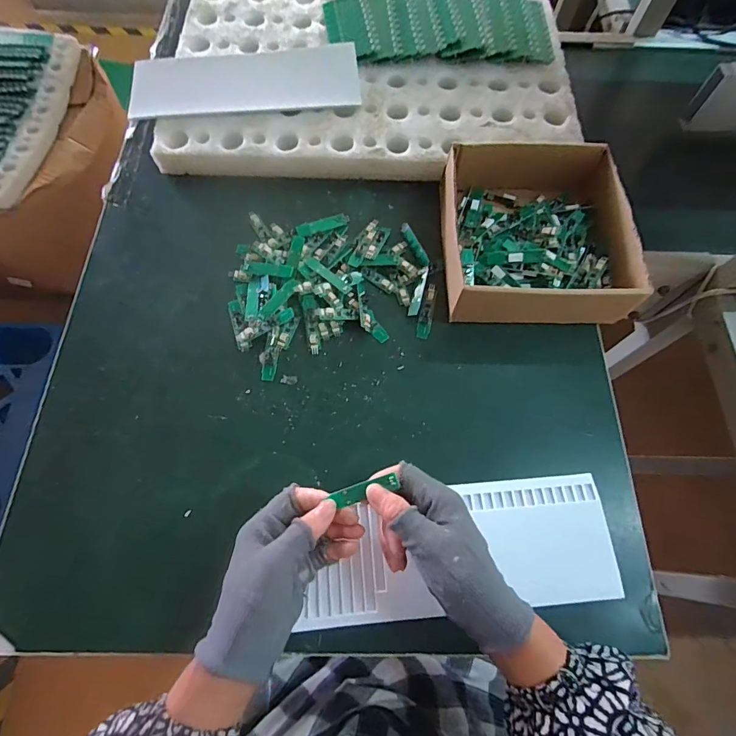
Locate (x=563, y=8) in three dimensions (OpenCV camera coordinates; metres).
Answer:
(0.445, -0.817, 0.969)

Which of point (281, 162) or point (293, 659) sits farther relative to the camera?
point (281, 162)

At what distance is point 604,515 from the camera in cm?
40.3

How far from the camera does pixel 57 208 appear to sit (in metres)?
1.039

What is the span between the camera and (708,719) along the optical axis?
1.024 metres

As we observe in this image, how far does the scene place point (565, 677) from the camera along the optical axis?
11.37 inches

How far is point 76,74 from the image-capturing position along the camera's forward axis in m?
1.129

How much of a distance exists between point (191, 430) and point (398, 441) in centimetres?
21.0

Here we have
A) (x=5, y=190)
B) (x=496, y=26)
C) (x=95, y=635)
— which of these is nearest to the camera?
(x=95, y=635)

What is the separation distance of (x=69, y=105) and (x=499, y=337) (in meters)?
1.293

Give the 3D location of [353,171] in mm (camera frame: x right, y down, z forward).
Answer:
(-19, -251, 545)

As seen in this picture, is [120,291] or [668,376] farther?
[668,376]

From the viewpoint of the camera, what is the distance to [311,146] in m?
0.539

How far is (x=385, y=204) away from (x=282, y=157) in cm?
14.3

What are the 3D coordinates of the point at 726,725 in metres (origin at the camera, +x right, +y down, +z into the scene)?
(0.850, 0.849, 1.010)

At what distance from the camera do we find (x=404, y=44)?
1.931 ft

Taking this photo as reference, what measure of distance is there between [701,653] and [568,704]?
3.552 ft

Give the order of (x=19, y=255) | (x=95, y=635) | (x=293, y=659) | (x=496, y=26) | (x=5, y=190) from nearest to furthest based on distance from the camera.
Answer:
(x=95, y=635)
(x=293, y=659)
(x=496, y=26)
(x=5, y=190)
(x=19, y=255)

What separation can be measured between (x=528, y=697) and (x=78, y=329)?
537 mm

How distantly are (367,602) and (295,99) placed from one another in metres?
0.602

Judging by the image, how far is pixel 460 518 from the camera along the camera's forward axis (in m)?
0.328

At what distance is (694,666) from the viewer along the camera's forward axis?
1.022 metres

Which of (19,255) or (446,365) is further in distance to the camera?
(19,255)
